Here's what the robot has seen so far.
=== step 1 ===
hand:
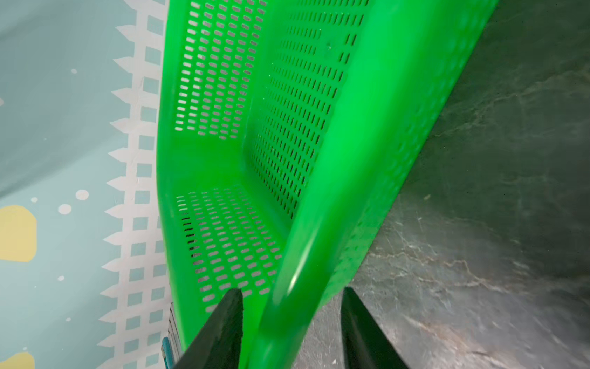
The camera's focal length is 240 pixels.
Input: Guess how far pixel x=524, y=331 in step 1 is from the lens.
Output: Roughly 10.0 centimeters.
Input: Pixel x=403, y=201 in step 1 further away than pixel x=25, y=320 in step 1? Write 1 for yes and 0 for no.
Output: 0
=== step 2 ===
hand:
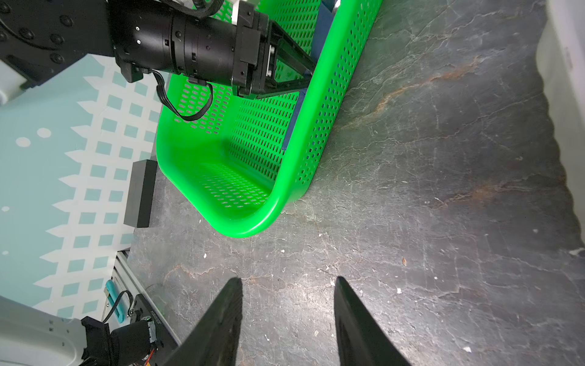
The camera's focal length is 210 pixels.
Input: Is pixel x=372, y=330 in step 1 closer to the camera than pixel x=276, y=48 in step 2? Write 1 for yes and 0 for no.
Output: 1
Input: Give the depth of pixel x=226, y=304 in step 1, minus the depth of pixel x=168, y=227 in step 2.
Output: -36.4 centimeters.
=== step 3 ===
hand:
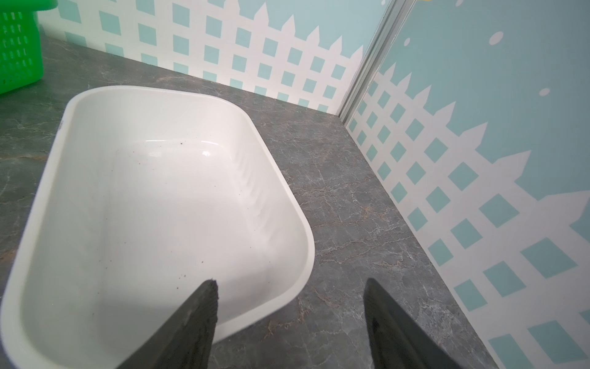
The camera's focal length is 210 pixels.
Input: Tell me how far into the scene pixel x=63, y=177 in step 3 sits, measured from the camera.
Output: Roughly 14.0 centimeters.
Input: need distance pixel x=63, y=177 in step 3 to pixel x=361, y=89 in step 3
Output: Roughly 56.8 centimeters.
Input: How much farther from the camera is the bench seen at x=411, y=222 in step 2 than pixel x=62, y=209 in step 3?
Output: 5.4 centimeters.
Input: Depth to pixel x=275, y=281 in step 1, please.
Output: Roughly 7.2 centimeters.
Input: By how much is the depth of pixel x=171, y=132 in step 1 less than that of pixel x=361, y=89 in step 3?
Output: 28.6 centimeters.
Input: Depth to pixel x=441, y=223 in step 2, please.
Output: Roughly 17.3 centimeters.
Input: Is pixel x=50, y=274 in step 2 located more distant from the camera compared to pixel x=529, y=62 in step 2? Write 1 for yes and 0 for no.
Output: 1
